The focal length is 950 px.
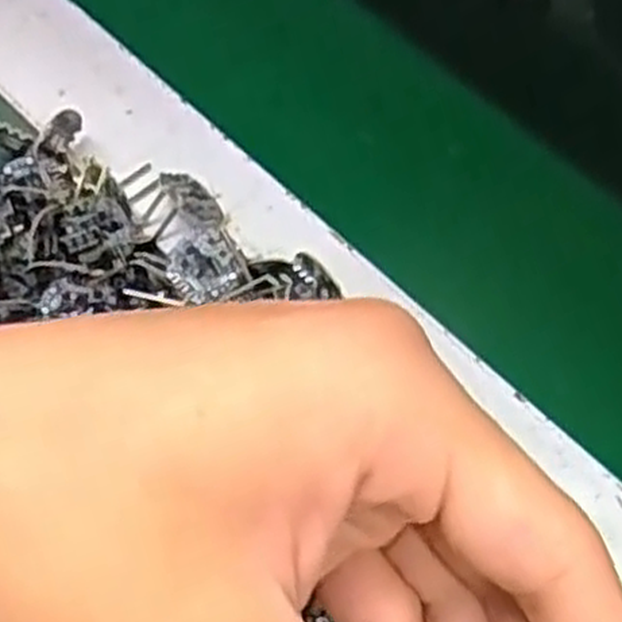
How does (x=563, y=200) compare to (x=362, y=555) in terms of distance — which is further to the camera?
(x=563, y=200)

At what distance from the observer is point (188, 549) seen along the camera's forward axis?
13.4 cm

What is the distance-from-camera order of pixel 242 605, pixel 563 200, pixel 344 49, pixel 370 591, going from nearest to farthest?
pixel 242 605
pixel 370 591
pixel 563 200
pixel 344 49

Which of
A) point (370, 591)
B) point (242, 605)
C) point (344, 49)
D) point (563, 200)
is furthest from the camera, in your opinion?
point (344, 49)

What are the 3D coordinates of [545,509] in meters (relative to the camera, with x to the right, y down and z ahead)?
(0.036, 0.030, 0.141)

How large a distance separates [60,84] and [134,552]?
0.939 ft

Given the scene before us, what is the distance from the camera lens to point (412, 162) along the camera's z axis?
40.6 centimetres

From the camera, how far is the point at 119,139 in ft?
1.23

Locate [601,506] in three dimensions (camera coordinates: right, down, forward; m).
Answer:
(0.089, 0.060, 0.285)

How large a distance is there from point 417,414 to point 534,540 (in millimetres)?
27

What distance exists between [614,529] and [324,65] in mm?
248

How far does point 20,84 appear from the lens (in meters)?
0.39

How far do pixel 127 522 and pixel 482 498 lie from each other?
0.05m

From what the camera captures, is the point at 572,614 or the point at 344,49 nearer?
the point at 572,614

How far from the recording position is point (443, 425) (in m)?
0.14

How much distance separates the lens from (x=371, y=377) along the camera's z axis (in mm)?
138

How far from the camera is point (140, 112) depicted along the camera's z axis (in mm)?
377

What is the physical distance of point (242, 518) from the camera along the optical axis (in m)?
0.14

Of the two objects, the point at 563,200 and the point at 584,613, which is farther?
the point at 563,200

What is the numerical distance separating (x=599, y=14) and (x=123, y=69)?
0.79 meters

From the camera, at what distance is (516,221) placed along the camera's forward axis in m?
0.38

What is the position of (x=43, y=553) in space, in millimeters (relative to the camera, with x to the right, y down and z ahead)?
(-38, 34, 136)

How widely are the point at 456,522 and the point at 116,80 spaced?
0.941 feet
